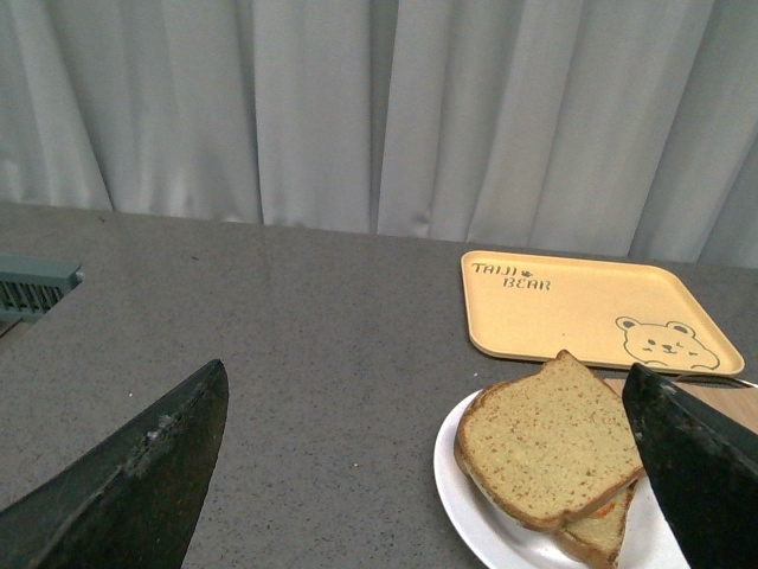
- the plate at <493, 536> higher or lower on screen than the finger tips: lower
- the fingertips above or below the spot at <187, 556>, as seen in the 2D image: above
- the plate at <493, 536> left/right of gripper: right
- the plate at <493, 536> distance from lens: 12.9 inches
